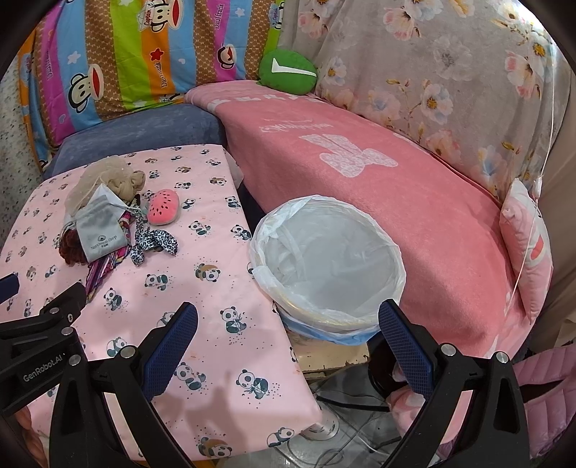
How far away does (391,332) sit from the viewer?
93mm

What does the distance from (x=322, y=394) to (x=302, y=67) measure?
5.586 ft

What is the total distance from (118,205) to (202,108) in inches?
30.15

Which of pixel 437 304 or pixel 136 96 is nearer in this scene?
pixel 437 304

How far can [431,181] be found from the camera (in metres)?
0.576

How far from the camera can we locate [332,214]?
1.430ft

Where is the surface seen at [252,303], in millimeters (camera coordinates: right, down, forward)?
(-47, 78, 276)

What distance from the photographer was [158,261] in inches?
11.26

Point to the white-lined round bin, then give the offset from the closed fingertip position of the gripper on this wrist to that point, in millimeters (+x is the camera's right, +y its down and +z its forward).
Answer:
(326, 259), offset (83, 2, 378)

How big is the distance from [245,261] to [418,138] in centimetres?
96.6

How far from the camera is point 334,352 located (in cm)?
48.1

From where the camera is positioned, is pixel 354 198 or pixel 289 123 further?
pixel 289 123

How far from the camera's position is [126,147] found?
562mm

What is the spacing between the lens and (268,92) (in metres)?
0.956

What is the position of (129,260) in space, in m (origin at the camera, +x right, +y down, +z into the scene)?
(-0.242, 0.027, 0.275)

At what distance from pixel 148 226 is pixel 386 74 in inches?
43.22

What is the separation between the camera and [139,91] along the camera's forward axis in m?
0.681

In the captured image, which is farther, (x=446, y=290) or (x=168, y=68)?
(x=168, y=68)
